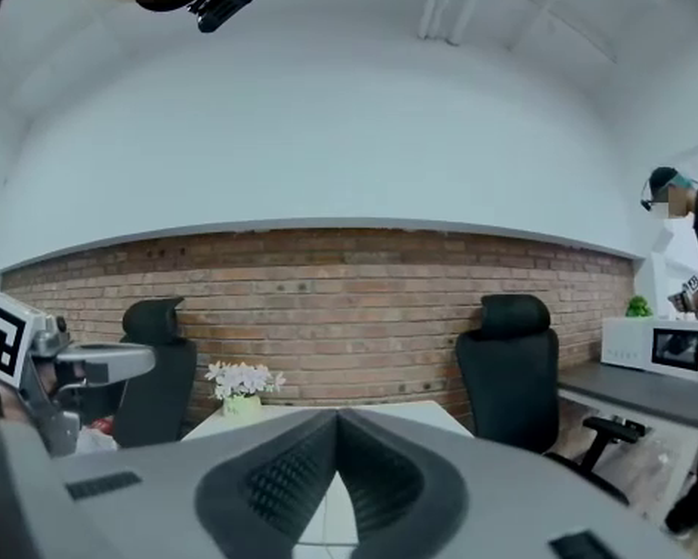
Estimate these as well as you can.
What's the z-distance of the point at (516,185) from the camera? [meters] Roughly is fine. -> 0.87 m
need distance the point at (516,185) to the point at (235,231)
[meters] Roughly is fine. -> 1.26 m
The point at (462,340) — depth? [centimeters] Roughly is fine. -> 79 cm
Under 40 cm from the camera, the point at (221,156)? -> no
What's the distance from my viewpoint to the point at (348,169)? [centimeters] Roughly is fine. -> 79 cm
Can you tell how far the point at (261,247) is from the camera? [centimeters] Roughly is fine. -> 86 cm
